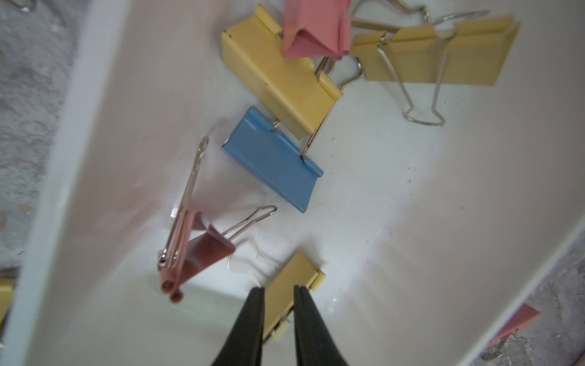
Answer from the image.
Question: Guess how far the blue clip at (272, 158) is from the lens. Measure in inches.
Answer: Roughly 4.0 in.

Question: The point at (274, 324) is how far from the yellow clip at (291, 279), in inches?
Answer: Roughly 1.0 in.

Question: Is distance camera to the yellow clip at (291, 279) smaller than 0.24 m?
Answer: Yes.

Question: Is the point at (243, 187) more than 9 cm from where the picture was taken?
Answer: Yes.

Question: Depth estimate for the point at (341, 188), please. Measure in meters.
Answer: Roughly 0.127 m.

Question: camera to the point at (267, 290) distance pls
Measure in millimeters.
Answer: Roughly 134 mm.

